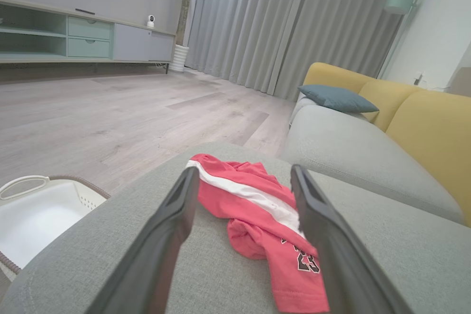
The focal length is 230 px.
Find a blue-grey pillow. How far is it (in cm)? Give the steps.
Position in the image: (335, 98)
Endpoints: (299, 87), (378, 110)
Apparent size = √((378 - 299)² + (110 - 87)²) = 82 px
Actual size ≈ 64.3 cm
Distance = focal length × actual size / apparent size = 230 × 64.3 / 82 = 180.4 cm
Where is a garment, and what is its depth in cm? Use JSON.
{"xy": [244, 196], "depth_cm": 30.1}
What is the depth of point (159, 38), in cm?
261.7
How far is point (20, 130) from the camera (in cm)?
101.7
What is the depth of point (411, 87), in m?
1.62
